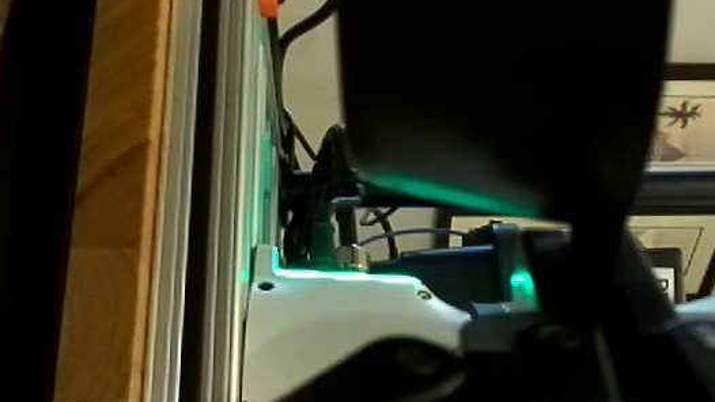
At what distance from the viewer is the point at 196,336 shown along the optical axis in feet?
1.34

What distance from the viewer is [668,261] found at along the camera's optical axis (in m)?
0.91

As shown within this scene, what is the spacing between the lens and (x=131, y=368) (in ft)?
1.25

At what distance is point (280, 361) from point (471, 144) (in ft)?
1.05

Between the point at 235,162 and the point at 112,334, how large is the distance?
10.2 centimetres

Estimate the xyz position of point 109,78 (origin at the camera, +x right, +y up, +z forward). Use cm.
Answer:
(-10.5, 5.2, 42.5)

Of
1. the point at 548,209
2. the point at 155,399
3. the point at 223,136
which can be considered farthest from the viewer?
the point at 223,136

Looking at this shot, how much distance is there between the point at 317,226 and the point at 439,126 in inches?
19.50

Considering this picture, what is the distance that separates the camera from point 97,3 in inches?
17.28

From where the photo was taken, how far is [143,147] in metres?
0.41

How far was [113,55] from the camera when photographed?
1.405ft

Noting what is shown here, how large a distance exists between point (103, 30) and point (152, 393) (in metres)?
0.16

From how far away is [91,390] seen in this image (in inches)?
14.90

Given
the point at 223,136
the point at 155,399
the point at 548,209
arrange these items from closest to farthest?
1. the point at 548,209
2. the point at 155,399
3. the point at 223,136

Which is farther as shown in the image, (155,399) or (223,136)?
(223,136)

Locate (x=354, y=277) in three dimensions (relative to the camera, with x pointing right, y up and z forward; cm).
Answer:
(-0.1, -3.6, 47.3)

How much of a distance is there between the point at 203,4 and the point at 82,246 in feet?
0.43

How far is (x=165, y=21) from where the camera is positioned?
0.44 metres

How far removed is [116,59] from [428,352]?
1.098 ft

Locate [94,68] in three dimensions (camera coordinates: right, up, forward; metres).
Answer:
(-0.111, 0.056, 0.425)

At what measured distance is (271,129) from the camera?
59.2cm

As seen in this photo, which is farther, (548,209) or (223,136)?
(223,136)
